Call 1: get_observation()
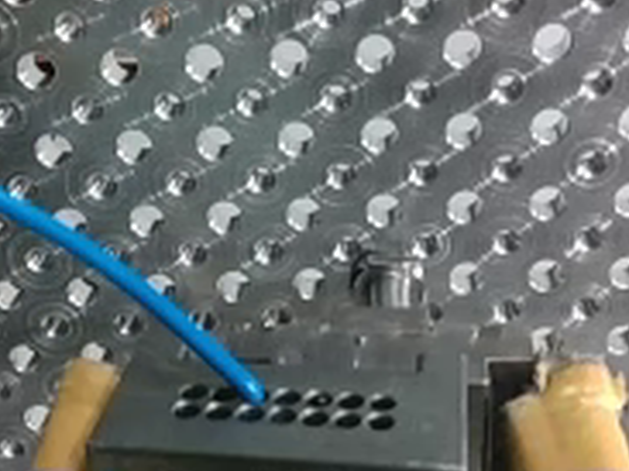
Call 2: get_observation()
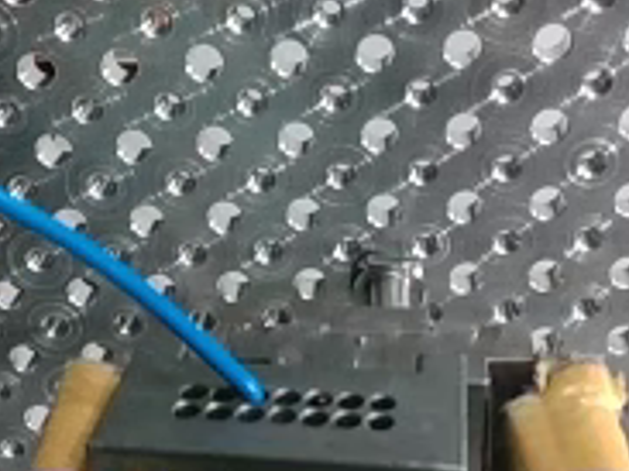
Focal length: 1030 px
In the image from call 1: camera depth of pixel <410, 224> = 26 cm.
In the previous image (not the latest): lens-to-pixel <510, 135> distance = 25 cm.
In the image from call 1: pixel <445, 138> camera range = 25 cm.
